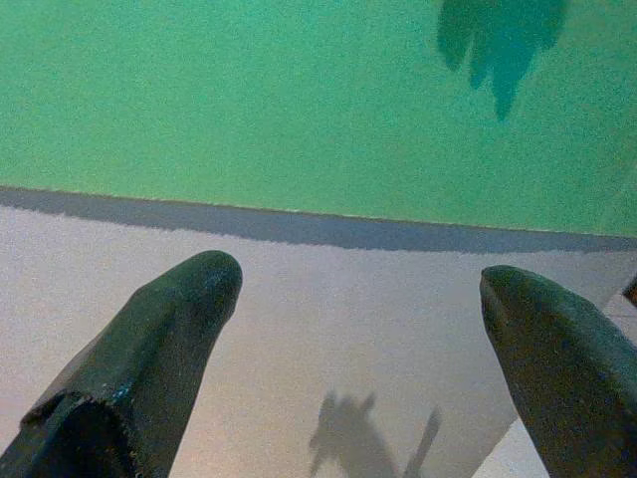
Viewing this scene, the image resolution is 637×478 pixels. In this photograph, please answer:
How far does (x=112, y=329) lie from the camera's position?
0.068 metres

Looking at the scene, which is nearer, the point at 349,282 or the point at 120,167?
the point at 120,167

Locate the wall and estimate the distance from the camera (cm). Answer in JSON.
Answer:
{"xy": [328, 309], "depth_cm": 41.1}

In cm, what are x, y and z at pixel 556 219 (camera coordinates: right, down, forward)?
(21.5, -1.8, 37.0)

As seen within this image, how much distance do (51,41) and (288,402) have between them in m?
0.431

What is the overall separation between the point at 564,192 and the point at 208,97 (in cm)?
30.2

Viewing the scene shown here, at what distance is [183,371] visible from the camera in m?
0.074

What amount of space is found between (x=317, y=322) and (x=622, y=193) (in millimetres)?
307

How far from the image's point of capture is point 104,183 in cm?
29.4

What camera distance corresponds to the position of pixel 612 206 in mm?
367

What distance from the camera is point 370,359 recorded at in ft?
1.537

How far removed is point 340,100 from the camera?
0.278 meters

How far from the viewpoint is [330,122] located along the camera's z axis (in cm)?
28.6

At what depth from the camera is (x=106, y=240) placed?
1.080 feet

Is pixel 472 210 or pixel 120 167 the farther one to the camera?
pixel 472 210

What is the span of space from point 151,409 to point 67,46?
0.845 ft

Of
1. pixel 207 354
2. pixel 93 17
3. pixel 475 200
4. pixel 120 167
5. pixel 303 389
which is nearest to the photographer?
pixel 207 354

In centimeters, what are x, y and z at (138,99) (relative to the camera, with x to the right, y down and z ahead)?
(-11.9, -9.1, 26.2)
